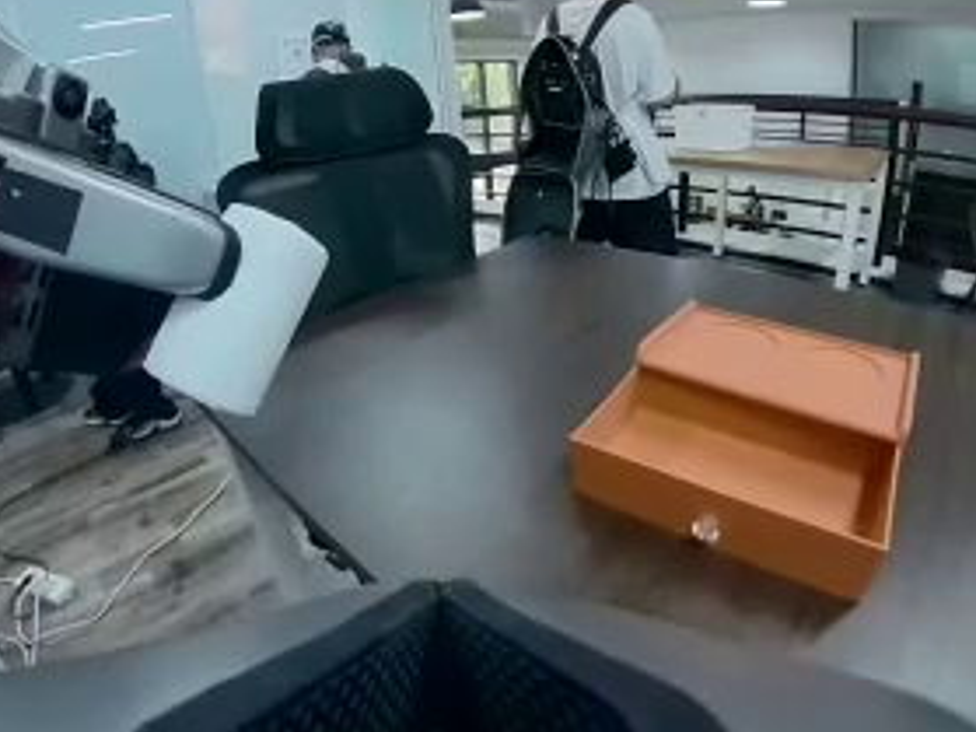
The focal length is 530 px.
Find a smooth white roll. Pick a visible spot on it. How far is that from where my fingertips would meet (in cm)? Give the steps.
Where the fingertips would meet: at (394, 584), depth ≈ 10.7 cm
Smooth white roll: at (239, 313), depth ≈ 15.7 cm
Ahead = object depth − fingertip depth = 15.7 − 10.7 = 5.0 cm
Right of the fingertips ≈ -5.1 cm
Down from the fingertips ≈ -6.0 cm
Total distance = √(ahead² + right² + down²) = √(5.0² + (-5.1)² + (-6.0)²) = 9.3 cm
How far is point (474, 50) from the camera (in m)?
4.832
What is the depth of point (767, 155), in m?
2.157
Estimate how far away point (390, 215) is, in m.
1.058
